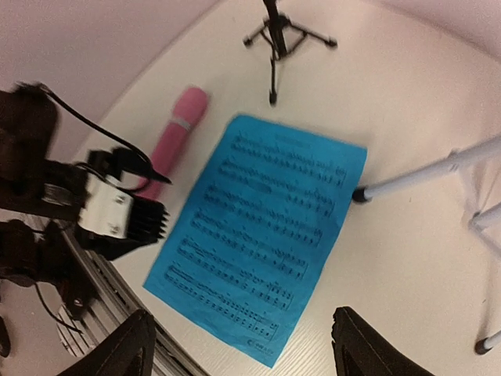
Along where the gripper points, the separation between its tips and the pink microphone at (178, 133) is 331 millimetres.
In this image, the pink microphone at (178, 133) sits on the gripper's left.
Along the gripper's pointing direction, the black tripod mic mount at (278, 35) lies ahead of the fingertips by 365 millimetres.
Getting the TCP in line with the black tripod mic mount at (278, 35) takes 55 millimetres to the right and 135 millimetres up.
